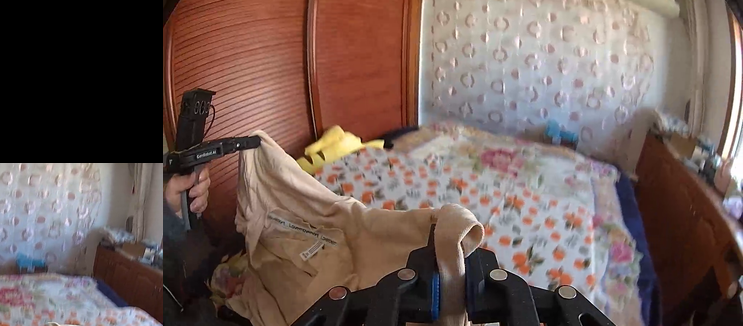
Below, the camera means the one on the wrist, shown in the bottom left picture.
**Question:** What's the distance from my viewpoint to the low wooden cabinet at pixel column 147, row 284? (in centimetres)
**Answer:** Approx. 179.5 centimetres

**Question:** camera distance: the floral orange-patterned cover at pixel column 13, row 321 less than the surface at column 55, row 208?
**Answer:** Yes

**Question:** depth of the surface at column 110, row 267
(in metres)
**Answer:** Approx. 2.309 metres

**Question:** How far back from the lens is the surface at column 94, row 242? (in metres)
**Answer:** Approx. 2.536 metres

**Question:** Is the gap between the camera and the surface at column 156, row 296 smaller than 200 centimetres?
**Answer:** Yes

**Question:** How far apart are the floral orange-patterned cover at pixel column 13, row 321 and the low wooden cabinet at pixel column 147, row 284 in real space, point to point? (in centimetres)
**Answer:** Approx. 159.0 centimetres

